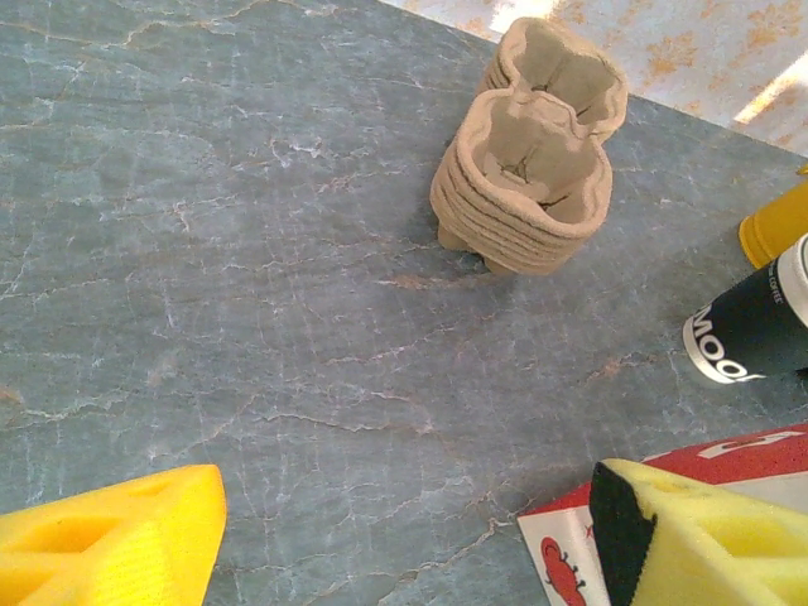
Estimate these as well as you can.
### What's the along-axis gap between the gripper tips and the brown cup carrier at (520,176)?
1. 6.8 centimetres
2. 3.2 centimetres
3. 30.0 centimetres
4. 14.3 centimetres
3

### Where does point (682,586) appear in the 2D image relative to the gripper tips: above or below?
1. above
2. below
2

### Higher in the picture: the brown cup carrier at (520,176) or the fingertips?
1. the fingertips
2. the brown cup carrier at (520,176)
2

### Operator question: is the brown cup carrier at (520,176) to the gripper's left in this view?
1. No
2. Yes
1

